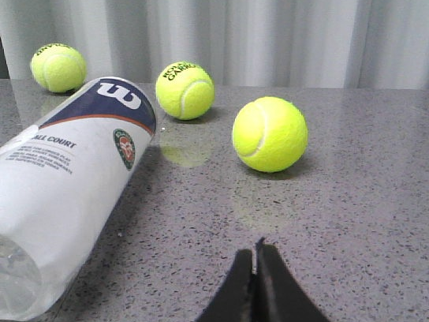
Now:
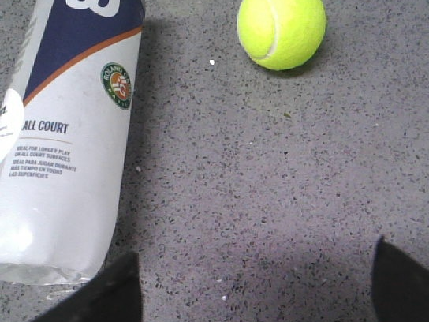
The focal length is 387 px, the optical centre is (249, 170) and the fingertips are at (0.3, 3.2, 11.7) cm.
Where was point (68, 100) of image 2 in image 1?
[80, 132]
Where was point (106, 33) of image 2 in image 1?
[125, 113]
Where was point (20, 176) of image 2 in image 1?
[16, 160]
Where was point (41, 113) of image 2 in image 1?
[53, 133]
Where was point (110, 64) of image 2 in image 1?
[123, 131]
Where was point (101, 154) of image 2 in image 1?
[97, 177]
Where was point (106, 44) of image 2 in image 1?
[123, 119]
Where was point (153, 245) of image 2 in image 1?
[120, 296]
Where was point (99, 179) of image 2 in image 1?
[88, 193]
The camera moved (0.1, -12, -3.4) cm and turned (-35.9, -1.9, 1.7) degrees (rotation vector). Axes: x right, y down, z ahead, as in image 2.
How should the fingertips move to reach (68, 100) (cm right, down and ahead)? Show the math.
In image 1: (80, 132)
Lens distortion: small
With the camera's turn undone = (80, 132) rotated by (35.9, 1.9, -1.7) degrees = (39, -161)
Parallax in y = -161 - 100 = -261 px
Pixels from centre = -161 - 170 = -331 px
Depth = (focal length × move down - pixels from centre × move ahead) / parallax = (387 × (-12) - (-331) × (-3.4)) / (-261) = (-4644 - 1125.4) / (-261) = -5769.4 / (-261) = 22.1 cm
Right of the camera = (x - centre x) × depth / focal length = (68 - 249) × 22.1 / 387 = -10.3 cm
Down from the camera = (y - centre y) × depth / focal length = (100 - 170) × 22.1 / 387 = -4.0 cm
Offset = (right, down, depth) - fingertips = (-10.3, -4.0, 22.1) - (0.3, 3.2, 11.7) = (-10.6, -7.2, 10.4) cm
Between the fingers? no
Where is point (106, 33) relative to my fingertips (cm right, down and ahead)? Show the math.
In image 1: (125, 113)
Lens distortion: small
With the camera's turn undone = (125, 113) rotated by (35.9, 1.9, -1.7) degrees = (89, -198)
Parallax in y = -198 - 33 = -231 px
Pixels from centre = -198 - 170 = -368 px
Depth = (focal length × move down - pixels from centre × move ahead) / parallax = (387 × (-12) - (-368) × (-3.4)) / (-231) = (-4644 - 1251.2) / (-231) = -5895.2 / (-231) = 25.5 cm
Right of the camera ≈ -9.3 cm
Down from the camera ≈ -8.9 cm
Offset = (right, down, depth) - fingertips = (-9.3, -8.9, 25.5) - (0.3, 3.2, 11.7) = (-9.6, -12.1, 13.8) cm
Between the fingers? no
